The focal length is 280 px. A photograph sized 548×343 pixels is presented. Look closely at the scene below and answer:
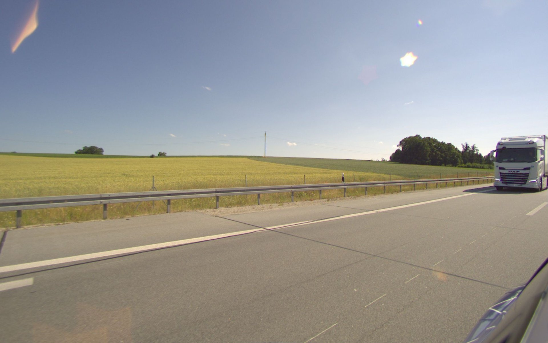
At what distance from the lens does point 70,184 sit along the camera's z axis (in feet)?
71.8

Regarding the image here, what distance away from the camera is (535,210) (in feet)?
34.0

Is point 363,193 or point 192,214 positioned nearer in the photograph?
point 192,214

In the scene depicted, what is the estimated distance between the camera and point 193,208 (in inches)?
469

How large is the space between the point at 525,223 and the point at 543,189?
16773mm

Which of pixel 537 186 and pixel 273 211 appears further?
pixel 537 186

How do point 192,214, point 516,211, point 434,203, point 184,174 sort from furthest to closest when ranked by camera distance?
point 184,174 > point 434,203 > point 516,211 > point 192,214

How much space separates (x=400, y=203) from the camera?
1240cm

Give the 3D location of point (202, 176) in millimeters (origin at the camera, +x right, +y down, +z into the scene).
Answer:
(-7729, 884, 32134)

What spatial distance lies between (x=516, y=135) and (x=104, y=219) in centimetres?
2814

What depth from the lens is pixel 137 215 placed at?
9598mm

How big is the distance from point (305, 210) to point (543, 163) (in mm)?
19849

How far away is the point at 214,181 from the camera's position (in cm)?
2813

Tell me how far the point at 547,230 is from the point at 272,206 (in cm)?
811

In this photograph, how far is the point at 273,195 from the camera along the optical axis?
16.0 meters

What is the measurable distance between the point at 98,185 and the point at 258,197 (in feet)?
53.5

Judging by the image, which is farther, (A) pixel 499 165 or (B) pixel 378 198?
(A) pixel 499 165

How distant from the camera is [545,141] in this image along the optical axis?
65.7 ft

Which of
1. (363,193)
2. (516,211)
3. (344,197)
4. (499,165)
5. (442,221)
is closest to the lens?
(442,221)

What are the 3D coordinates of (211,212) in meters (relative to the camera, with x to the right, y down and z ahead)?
(-2.01, 1.45, 9.66)

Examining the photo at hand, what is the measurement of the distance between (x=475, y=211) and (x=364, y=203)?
12.7 ft

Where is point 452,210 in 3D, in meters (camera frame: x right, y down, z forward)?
(6.65, 1.47, 10.36)

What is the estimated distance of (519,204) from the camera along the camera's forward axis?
39.6 ft
